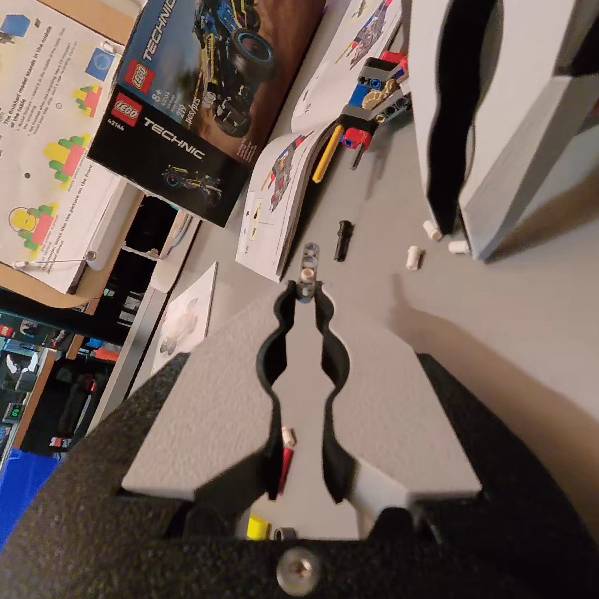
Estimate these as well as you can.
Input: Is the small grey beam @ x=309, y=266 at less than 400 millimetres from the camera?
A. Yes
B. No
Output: A
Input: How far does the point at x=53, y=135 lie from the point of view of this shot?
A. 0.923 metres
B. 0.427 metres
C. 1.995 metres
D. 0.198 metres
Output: B
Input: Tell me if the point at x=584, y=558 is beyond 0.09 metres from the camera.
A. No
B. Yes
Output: A
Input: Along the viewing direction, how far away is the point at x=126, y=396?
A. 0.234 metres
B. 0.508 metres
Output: B
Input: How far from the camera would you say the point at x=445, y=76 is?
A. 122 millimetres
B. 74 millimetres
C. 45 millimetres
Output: A
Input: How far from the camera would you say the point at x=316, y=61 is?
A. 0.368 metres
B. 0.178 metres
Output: A
